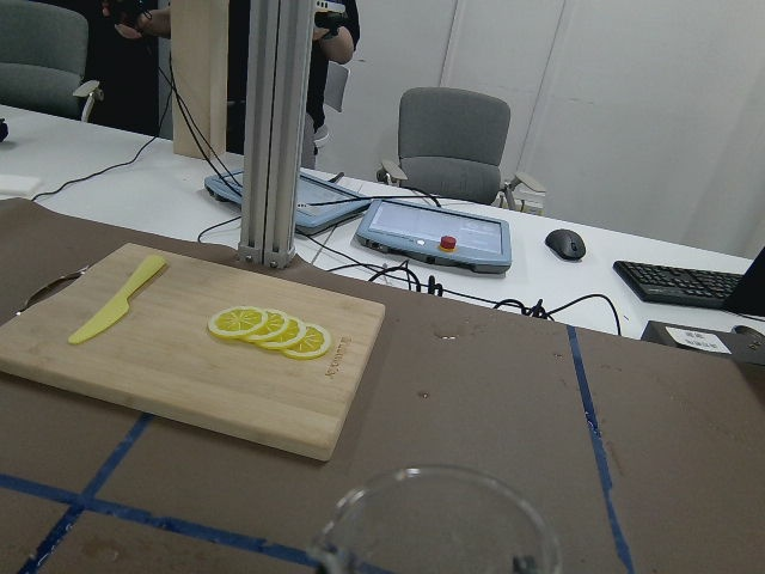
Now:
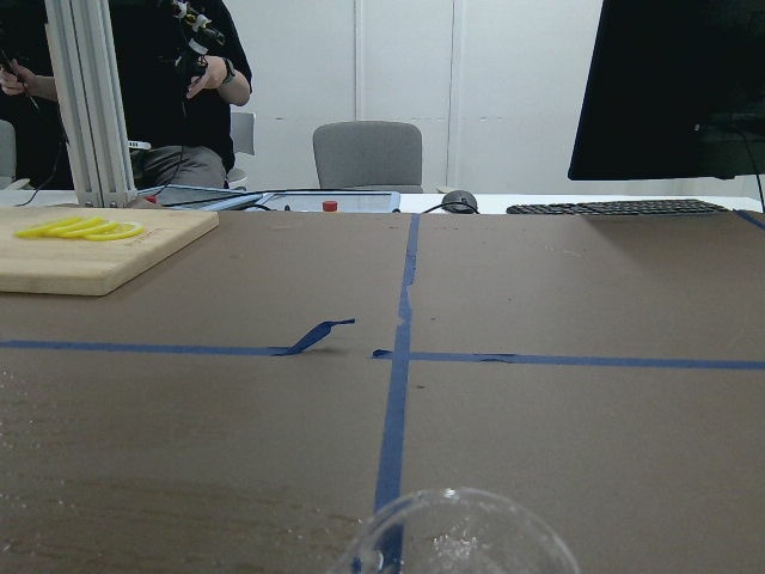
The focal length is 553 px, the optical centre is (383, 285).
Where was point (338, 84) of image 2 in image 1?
[431, 34]
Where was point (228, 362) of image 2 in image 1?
out of view
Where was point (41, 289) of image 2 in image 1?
[267, 444]
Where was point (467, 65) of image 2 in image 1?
[572, 40]
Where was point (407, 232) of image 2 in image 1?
[574, 372]
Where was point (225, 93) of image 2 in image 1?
[326, 49]
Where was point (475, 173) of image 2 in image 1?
[551, 157]
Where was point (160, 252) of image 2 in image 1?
[358, 387]
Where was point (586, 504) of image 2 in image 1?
out of view
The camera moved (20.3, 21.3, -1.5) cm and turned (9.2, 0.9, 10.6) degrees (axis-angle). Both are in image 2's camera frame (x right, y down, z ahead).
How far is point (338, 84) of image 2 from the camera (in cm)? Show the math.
Match in image 1: (431, 34)
Lens distortion: small
With the camera's turn undone = (431, 34) rotated by (-9.2, -0.9, -10.6) degrees = (383, 131)
Disparity in y = 131 − 84 = 47 px
Pixels from centre = 131 − 285 = -154 px
Depth = (focal length × move down − pixels from centre × move ahead) ÷ disparity = (553 × 21.3 − (-154) × (-1.5)) ÷ 47 = (11778.9 − 231) ÷ 47 = 11547.9 ÷ 47 = 245.7 cm
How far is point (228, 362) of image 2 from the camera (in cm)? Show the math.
Match in image 1: out of view, so can't triangulate
Estimated depth ≈ 33.7 cm
